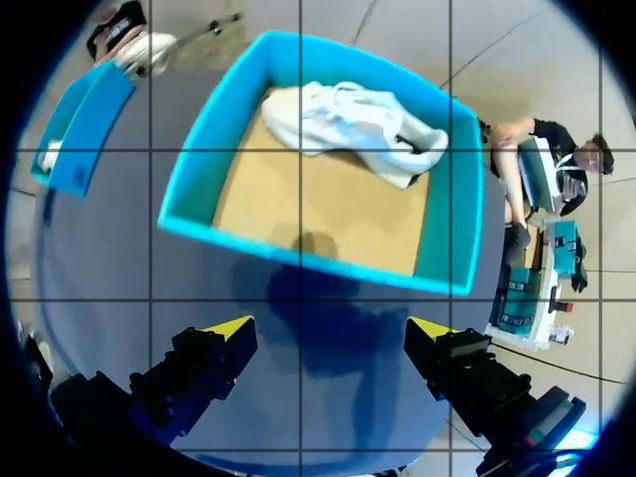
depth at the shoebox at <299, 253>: 18 cm
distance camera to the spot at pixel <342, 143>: 28 cm
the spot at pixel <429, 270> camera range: 32 cm
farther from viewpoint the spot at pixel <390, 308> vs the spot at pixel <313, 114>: the spot at pixel <390, 308>
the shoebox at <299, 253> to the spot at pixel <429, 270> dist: 23 cm
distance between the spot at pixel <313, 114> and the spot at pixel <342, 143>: 6 cm
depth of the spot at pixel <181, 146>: 28 cm
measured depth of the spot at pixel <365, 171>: 34 cm
